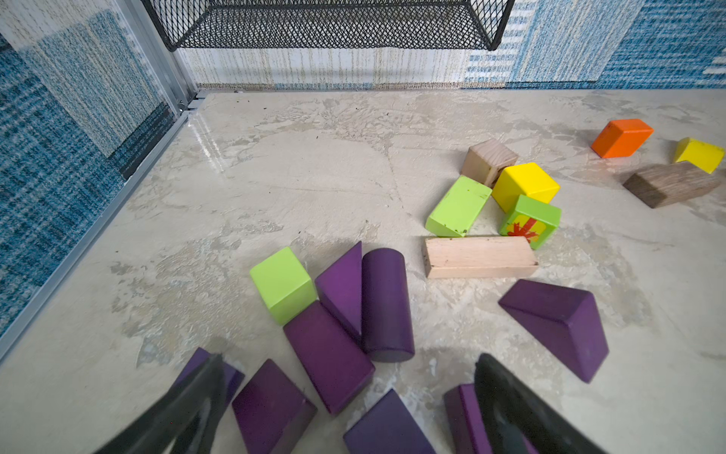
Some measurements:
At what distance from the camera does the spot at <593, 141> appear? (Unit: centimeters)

27.8 centimeters.

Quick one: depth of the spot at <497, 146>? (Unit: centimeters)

Looks like 22.7 centimeters.

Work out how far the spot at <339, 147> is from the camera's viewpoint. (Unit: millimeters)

Approximately 284 millimeters.

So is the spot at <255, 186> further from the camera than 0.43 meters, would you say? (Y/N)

N.

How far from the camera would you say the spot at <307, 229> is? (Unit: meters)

About 0.217 meters.

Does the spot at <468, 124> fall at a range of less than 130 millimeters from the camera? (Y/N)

N.

